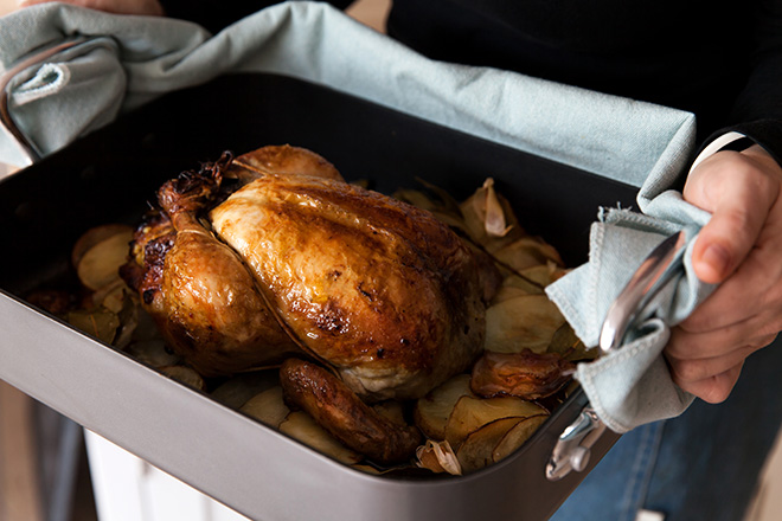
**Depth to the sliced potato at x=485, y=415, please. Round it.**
67 centimeters

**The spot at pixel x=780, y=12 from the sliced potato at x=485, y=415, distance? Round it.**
39 centimeters

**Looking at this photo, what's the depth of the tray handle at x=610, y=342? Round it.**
55 centimeters

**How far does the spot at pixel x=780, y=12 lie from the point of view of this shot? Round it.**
83 centimeters

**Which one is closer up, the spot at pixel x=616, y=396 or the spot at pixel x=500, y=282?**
the spot at pixel x=616, y=396

